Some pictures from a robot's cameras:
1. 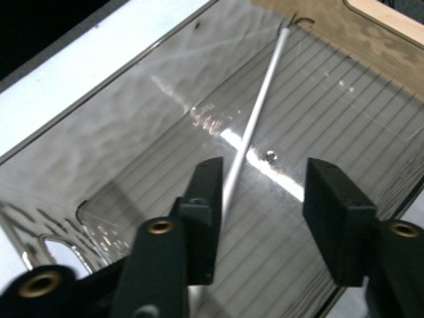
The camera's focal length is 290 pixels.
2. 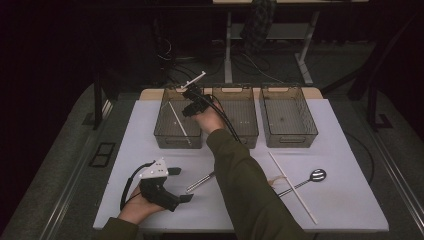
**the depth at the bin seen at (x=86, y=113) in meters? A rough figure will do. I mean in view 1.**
0.17 metres.

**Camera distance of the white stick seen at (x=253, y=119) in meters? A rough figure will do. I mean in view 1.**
0.22 metres.

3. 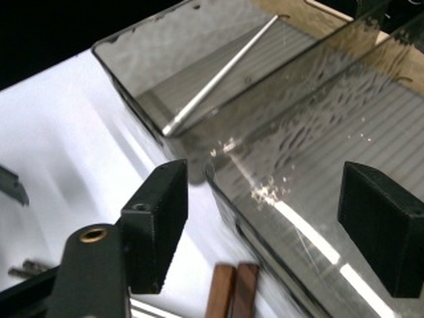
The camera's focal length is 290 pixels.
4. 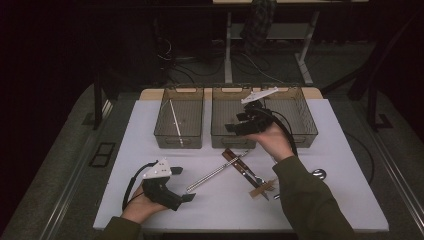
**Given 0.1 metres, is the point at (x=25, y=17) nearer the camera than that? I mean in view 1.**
No.

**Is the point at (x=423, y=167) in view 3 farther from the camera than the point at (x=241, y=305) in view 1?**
Yes.

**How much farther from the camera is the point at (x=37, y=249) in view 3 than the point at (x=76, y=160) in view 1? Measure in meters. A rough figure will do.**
0.08 metres.

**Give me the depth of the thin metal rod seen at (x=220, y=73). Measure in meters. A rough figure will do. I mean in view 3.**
0.35 metres.

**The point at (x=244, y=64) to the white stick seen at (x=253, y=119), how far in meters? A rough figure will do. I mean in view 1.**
0.06 metres.

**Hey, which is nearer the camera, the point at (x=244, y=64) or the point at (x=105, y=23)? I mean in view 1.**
The point at (x=244, y=64).

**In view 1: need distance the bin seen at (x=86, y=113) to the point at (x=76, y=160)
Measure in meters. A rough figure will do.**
0.04 metres.

